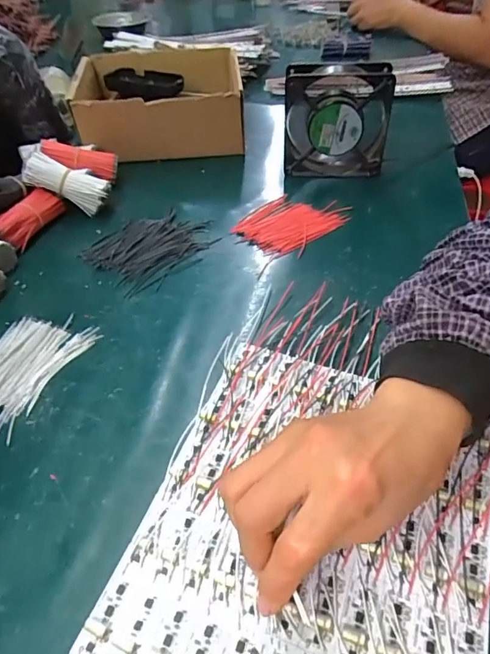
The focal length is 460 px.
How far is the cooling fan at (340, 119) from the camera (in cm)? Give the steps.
Edges: (339, 62), (339, 177)
Real size: about 13.8 cm
Size in the image = 177 - 62 = 115 px
Distance from the camera = focal length * real size / size in the image = 460 * 13.8 / 115 = 55.2 cm
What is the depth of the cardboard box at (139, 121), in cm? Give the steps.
Edges: (70, 108), (243, 102)
Real size: about 24.6 cm
Size in the image = sqrt((243 - 70)^2 + (108 - 102)^2) = 173 px
Distance from the camera = focal length * real size / size in the image = 460 * 24.6 / 173 = 65.4 cm
